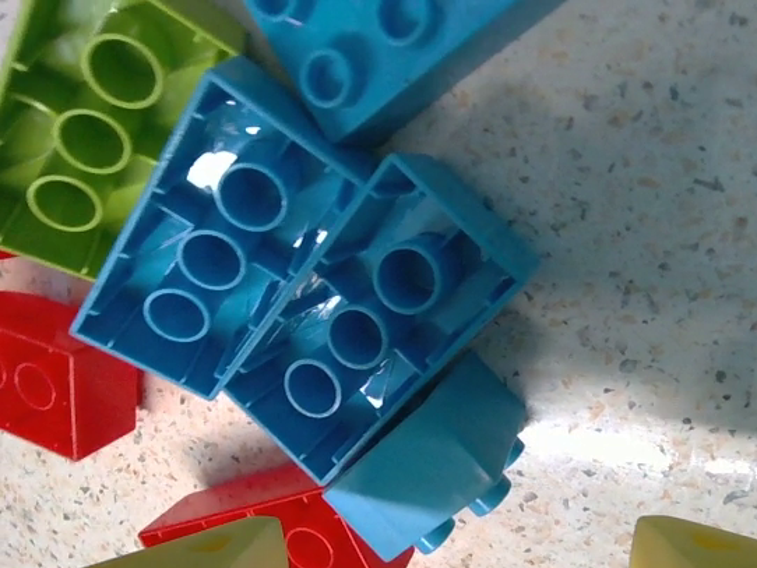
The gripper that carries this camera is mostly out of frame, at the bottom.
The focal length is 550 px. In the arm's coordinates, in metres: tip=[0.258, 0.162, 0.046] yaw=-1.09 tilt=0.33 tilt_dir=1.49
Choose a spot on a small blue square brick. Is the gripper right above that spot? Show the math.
Small blue square brick: at (442, 461)
Where the gripper would land: (470, 514)
Offset right in the picture ≈ -0.005 m
Offset up in the picture ≈ 0.009 m
Picture right, in the arm's axes = (cos(yaw), sin(yaw)) = (cos(-1.09), sin(-1.09)) = (0.462, -0.887)
Picture up, in the arm's axes = (-sin(yaw), cos(yaw)) = (0.887, 0.462)
Move = offset right · picture right + offset up · picture up = -0.005 · (0.462, -0.887) + 0.009 · (0.887, 0.462) = (0.006, 0.009) m
Target = tip + move = (0.258, 0.162) + (0.006, 0.009) = (0.264, 0.171) m
Distance to move = √(0.006² + 0.009²) = 0.011 m
Lined up (within 0.02 m)? 0.011 < 0.02, so yes
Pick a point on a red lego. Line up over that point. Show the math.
Red lego: at (70, 398)
Where the gripper would land: (470, 514)
Offset right in the picture ≈ -0.105 m
Offset up in the picture ≈ 0.009 m
Picture right, in the arm's axes = (cos(yaw), sin(yaw)) = (cos(-1.09), sin(-1.09)) = (0.462, -0.887)
Picture up, in the arm's axes = (-sin(yaw), cos(yaw)) = (0.887, 0.462)
Move = offset right · picture right + offset up · picture up = -0.105 · (0.462, -0.887) + 0.009 · (0.887, 0.462) = (-0.041, 0.097) m
Target = tip + move = (0.258, 0.162) + (-0.041, 0.097) = (0.217, 0.259) m
Distance to move = √((-0.041)² + 0.097²) = 0.105 m
Lined up before the move (within 0.02 m)? 0.105 ≥ 0.02, so no
